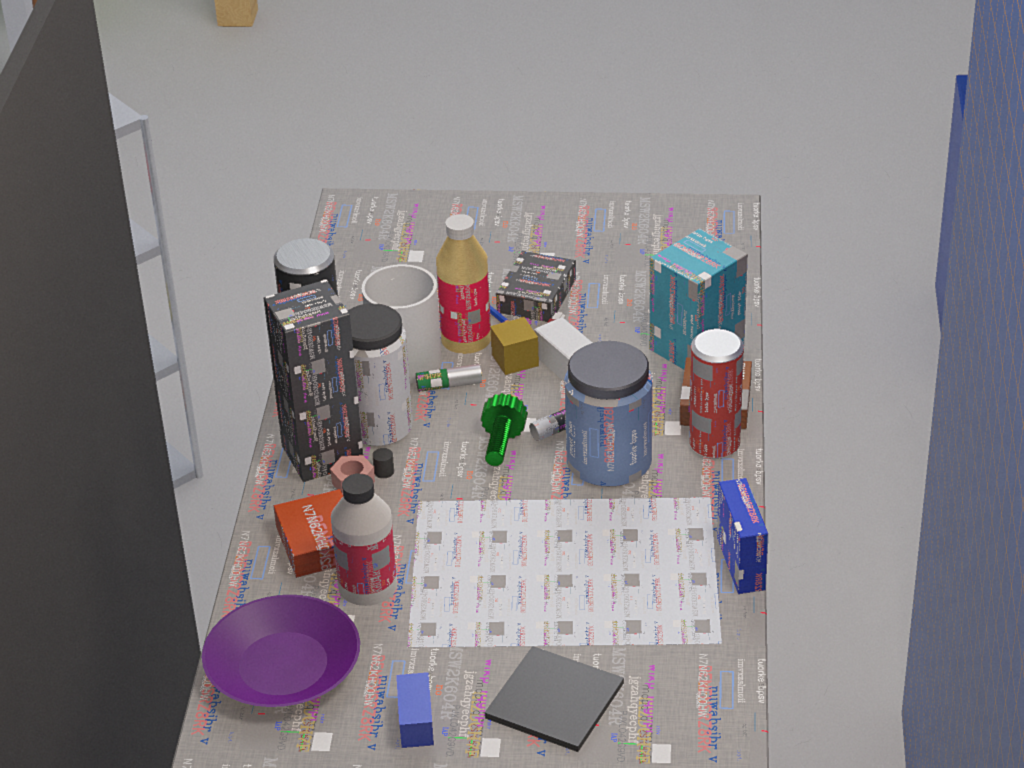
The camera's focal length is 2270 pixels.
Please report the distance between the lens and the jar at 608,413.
Somewhere near 2.26 m.

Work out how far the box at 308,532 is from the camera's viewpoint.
It's 2.24 m away.

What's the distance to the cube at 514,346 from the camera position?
It's roughly 2.46 m from the lens.

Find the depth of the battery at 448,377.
Around 2.45 m.

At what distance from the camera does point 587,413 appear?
About 2.27 m from the camera.

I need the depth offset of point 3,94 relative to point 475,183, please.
I'd say -2.08 m.

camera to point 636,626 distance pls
I'd say 2.16 m.

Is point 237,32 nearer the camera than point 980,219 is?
No.

